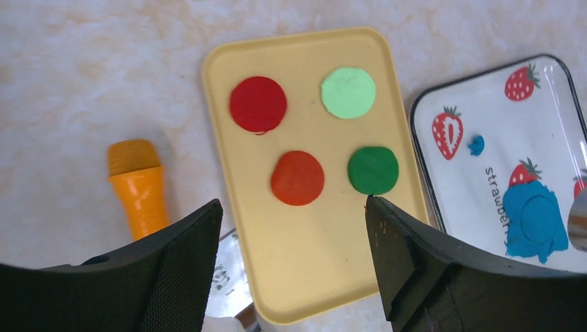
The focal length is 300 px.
Prompt: On which side of the dough, left or right as the camera sees it, should a brace go so it doesn't tip when the gripper pushes it sideways?
Response: right

Prompt: Gripper's trailing side when heading for the dough, camera view: left or right?
Response: left

